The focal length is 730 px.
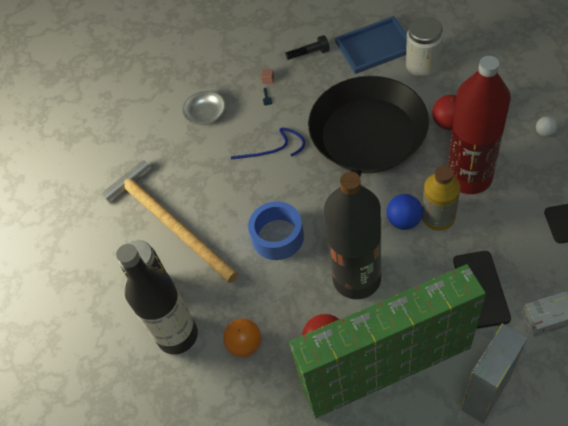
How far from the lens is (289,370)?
1238 millimetres

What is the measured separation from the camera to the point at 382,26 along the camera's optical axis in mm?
1636

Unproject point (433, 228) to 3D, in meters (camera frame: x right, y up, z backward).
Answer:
(0.277, -0.029, -1.345)

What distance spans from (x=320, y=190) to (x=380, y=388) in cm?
41.3

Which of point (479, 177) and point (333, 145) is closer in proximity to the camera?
point (479, 177)

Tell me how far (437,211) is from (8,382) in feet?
2.674

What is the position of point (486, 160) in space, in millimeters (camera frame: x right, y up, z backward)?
(361, 94, -1290)

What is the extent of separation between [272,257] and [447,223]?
32.7 centimetres

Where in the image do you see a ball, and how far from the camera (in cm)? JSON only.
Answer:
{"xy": [405, 211], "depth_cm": 130.5}

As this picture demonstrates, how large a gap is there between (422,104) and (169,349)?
26.91 inches

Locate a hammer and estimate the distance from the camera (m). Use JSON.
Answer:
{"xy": [167, 217], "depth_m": 1.402}

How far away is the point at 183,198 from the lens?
1453mm

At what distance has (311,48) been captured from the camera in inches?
62.75

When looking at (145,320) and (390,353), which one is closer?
(390,353)

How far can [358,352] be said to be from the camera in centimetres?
102.8

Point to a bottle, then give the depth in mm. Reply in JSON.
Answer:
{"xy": [157, 303], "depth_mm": 1118}

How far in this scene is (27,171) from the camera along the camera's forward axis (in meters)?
1.535

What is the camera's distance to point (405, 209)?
4.283 ft

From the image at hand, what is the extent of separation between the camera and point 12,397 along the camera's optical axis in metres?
1.272
